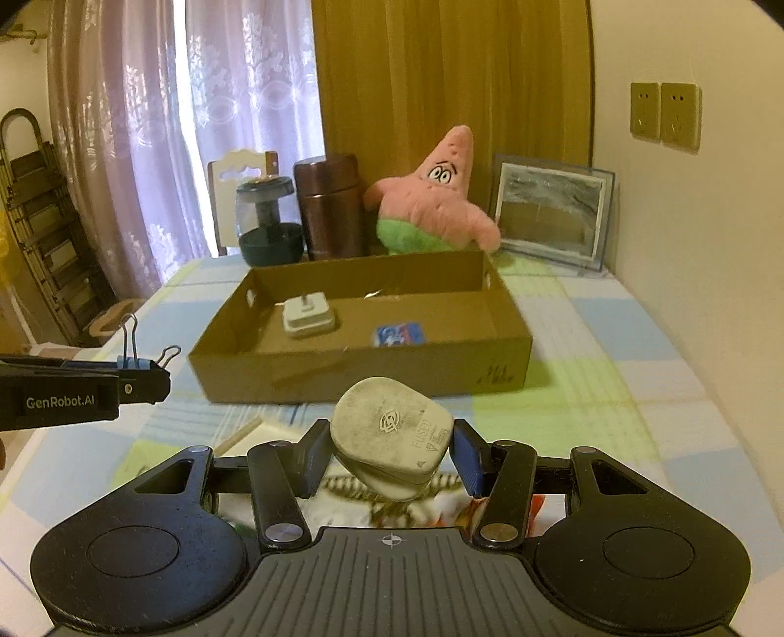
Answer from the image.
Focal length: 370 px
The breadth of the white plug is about 43 millimetres.
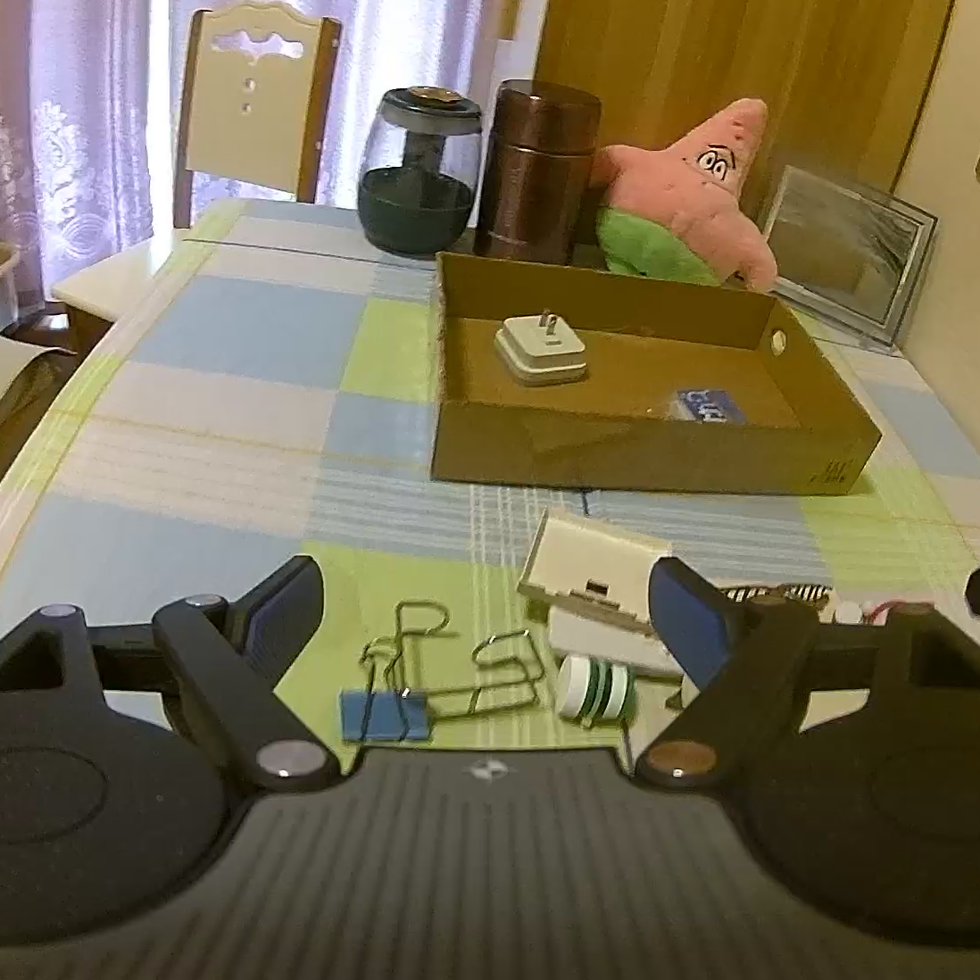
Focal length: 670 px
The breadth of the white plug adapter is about 68 millimetres.
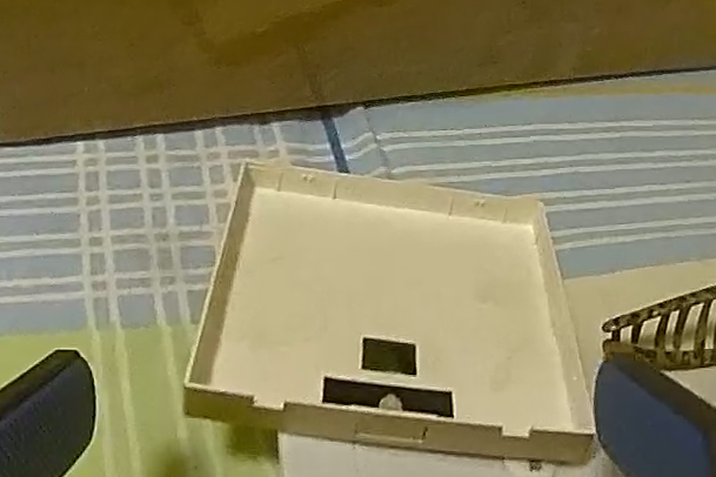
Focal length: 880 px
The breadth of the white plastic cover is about 87 millimetres.
